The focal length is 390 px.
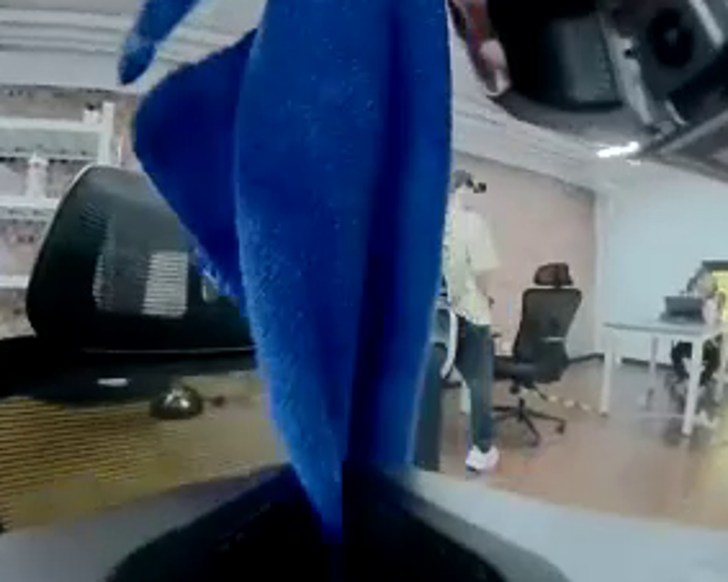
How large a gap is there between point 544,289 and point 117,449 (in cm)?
296.8

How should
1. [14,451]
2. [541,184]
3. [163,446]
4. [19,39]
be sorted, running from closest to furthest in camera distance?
[14,451] → [163,446] → [19,39] → [541,184]

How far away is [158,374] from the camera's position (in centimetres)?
27.3

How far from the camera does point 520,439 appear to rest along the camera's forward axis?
96.44 inches

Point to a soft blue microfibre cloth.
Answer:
[315, 191]

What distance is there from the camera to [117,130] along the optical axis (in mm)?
2178

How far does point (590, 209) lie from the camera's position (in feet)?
15.821

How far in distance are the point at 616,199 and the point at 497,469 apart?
3.939m

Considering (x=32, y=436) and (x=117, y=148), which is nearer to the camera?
(x=32, y=436)

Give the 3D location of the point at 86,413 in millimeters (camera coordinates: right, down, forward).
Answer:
(-196, 92, 233)

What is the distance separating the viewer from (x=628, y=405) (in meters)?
2.920

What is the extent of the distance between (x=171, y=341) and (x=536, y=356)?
2.627 m

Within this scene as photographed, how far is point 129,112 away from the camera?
220.6cm

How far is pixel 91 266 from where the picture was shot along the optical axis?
23.1cm

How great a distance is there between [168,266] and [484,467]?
7.478ft

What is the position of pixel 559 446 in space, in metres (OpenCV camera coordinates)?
(1.253, 0.991, 2.325)

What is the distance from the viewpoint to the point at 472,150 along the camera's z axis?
11.940ft

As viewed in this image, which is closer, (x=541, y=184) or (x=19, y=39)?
(x=19, y=39)
